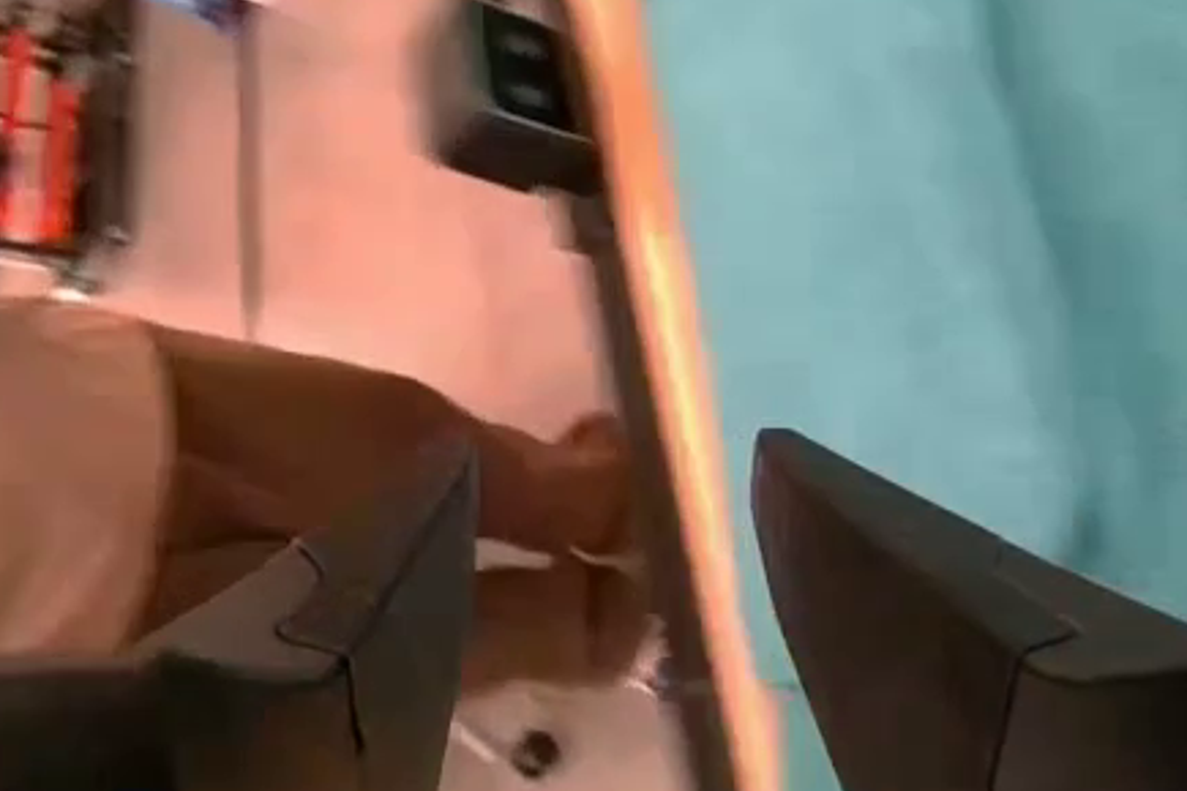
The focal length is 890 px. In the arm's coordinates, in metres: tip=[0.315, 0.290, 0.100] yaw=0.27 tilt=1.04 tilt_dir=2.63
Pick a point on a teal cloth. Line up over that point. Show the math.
Teal cloth: pixel (1035, 45)
Where the gripper would land: (993, 513)
Offset right in the picture: about 0.023 m
Offset up in the picture: about 0.091 m
Picture right, in the arm's axes = (cos(yaw), sin(yaw)) = (cos(0.27), sin(0.27)) = (0.964, 0.267)
Picture up, in the arm's axes = (-sin(yaw), cos(yaw)) = (-0.267, 0.964)
Move = offset right * picture right + offset up * picture up = 0.023 * (0.964, 0.267) + 0.091 * (-0.267, 0.964) = (-0.002, 0.094) m
Target = tip + move = (0.315, 0.290) + (-0.002, 0.094) = (0.313, 0.384) m
Length of the move = sqrt((-0.002)^2 + 0.094^2) = 0.094 m
Lined up before moving (within 0.02 m)? 0.094 >= 0.02, so no
